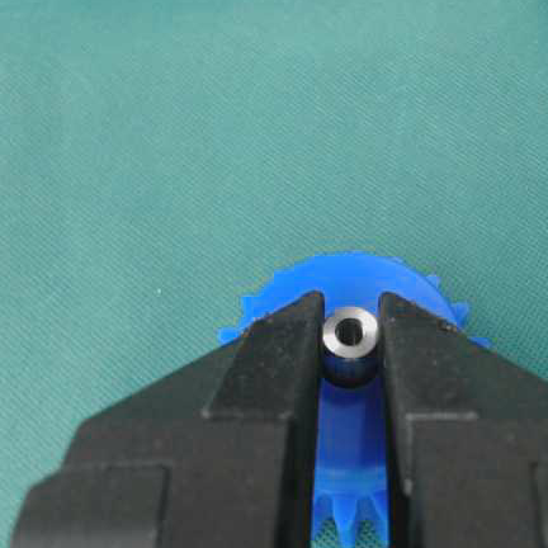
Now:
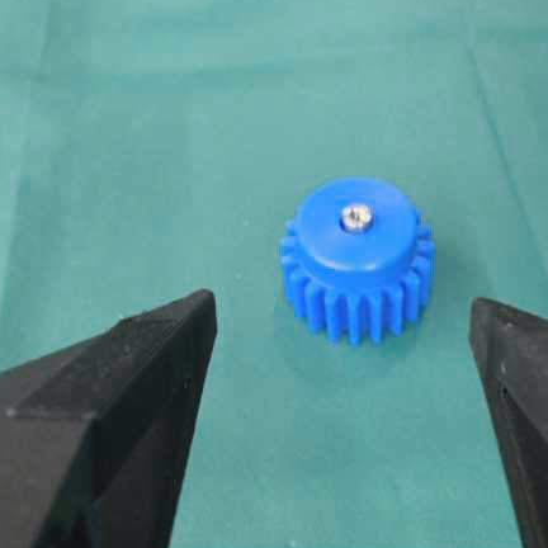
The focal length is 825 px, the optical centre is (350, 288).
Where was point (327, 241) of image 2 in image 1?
hidden
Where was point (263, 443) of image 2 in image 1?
out of view
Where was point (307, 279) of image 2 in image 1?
hidden
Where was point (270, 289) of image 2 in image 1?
hidden
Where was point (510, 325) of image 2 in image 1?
on the gripper
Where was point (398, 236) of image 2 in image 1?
hidden
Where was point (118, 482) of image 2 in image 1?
on the gripper
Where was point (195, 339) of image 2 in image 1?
on the gripper
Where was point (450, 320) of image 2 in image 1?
hidden
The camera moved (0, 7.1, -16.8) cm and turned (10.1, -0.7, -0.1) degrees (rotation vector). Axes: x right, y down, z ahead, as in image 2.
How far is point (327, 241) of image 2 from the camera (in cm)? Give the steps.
Same point in image 1: hidden, so can't triangulate
Depth by eye ≈ 32.6 cm
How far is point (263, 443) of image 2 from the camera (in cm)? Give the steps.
Same point in image 1: out of view, so can't triangulate
Depth by eye ≈ 32.5 cm
